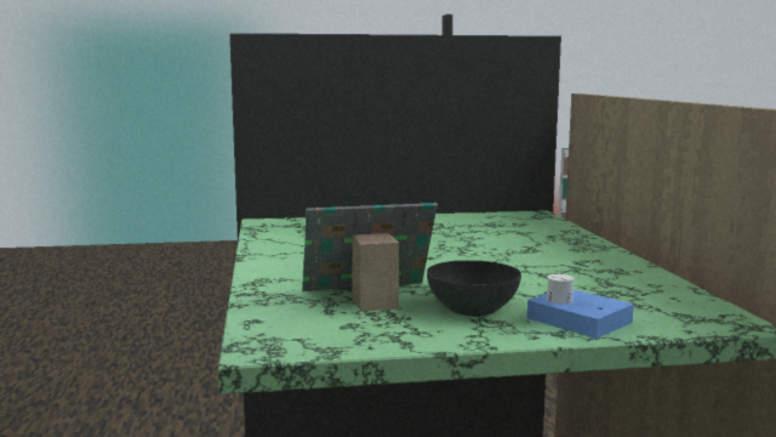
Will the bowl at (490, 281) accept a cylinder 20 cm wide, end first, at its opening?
No
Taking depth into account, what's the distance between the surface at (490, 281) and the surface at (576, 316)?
16 cm
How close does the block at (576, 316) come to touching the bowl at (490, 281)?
2 cm
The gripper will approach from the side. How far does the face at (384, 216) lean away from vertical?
28°
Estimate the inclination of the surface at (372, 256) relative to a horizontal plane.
90°
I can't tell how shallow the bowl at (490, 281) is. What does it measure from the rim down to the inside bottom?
4 cm
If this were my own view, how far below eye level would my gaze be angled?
11°
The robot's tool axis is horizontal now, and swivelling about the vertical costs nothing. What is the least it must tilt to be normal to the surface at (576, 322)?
0°
